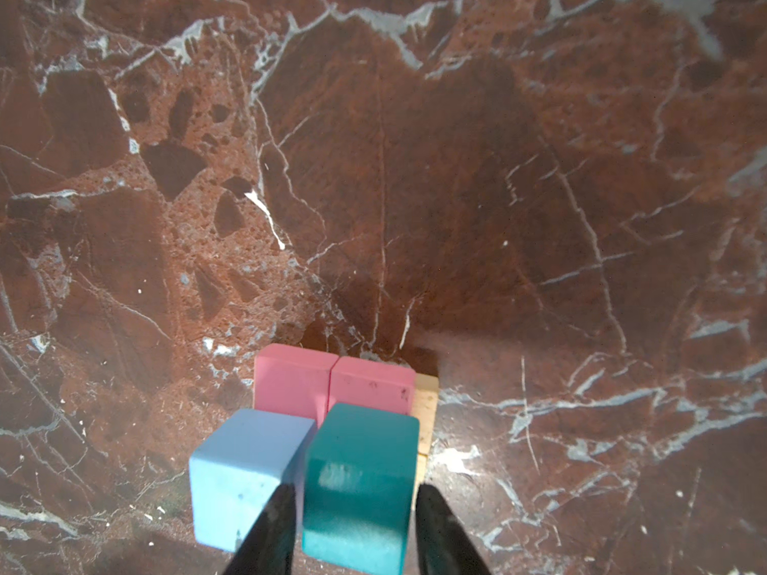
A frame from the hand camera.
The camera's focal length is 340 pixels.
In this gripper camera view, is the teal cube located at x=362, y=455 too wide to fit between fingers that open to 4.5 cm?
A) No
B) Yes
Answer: A) No
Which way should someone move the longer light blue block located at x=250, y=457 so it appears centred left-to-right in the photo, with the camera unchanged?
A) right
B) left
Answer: A) right
